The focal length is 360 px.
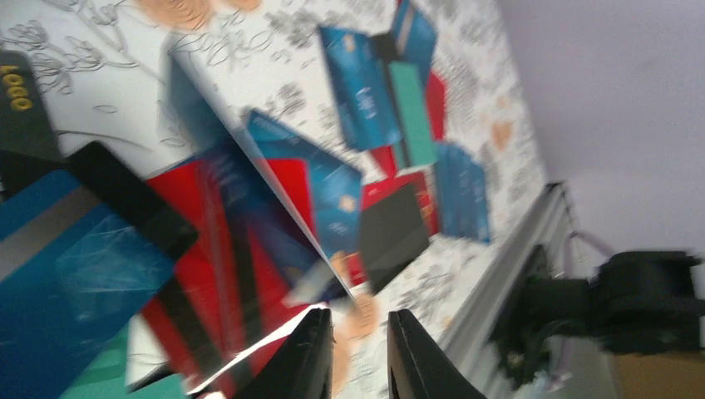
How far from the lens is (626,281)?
12.81 inches

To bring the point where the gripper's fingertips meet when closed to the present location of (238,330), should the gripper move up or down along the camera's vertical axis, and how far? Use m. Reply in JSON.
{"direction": "down", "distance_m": 0.024}

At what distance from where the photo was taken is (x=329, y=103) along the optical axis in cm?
23.2

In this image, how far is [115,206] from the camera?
13.2 cm

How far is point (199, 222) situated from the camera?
0.154 metres

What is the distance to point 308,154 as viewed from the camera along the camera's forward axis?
8.03 inches

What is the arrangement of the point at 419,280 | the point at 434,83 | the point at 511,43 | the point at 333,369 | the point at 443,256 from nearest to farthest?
the point at 333,369
the point at 419,280
the point at 443,256
the point at 434,83
the point at 511,43

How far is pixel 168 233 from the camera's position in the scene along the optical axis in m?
0.144

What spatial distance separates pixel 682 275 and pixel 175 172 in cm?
39.8

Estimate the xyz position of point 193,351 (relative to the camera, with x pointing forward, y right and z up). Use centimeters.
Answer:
(14.6, -6.6, -6.2)

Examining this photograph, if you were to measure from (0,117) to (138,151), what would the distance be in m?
0.041

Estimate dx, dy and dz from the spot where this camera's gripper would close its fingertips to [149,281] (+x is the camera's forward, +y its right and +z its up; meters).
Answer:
(0.041, -0.080, 0.003)

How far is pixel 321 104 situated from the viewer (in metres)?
0.227

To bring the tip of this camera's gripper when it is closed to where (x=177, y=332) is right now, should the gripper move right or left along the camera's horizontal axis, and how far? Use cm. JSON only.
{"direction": "left", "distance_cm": 7.3}

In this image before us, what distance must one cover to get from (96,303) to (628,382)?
88.1cm

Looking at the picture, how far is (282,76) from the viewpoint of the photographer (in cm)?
20.7

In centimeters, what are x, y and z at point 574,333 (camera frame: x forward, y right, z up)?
(35.9, 22.2, -13.6)

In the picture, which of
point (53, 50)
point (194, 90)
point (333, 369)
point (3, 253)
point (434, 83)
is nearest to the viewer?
point (3, 253)

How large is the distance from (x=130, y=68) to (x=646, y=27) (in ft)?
2.083

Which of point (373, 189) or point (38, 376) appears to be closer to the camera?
point (38, 376)

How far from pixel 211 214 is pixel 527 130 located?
510mm

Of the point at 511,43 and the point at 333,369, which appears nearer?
the point at 333,369

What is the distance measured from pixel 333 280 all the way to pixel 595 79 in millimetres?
562

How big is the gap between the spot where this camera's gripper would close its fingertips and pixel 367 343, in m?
0.140

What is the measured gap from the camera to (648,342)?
1.010 feet

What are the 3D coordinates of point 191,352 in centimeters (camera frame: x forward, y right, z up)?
(14.6, -6.6, -6.3)

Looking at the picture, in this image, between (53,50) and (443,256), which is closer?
(53,50)
